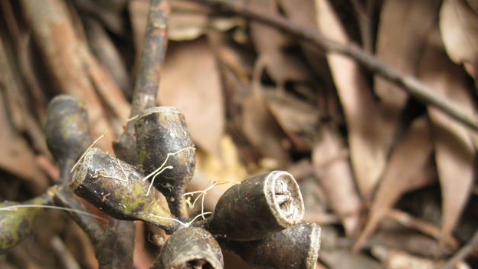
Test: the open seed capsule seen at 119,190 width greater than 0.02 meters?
No

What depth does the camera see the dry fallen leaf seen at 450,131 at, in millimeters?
~161 millimeters

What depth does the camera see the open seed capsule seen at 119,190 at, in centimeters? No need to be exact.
~9 centimeters

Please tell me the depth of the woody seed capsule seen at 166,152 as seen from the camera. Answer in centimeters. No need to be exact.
~9 centimeters

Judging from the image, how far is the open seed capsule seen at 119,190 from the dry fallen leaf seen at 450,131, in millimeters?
~99 millimeters

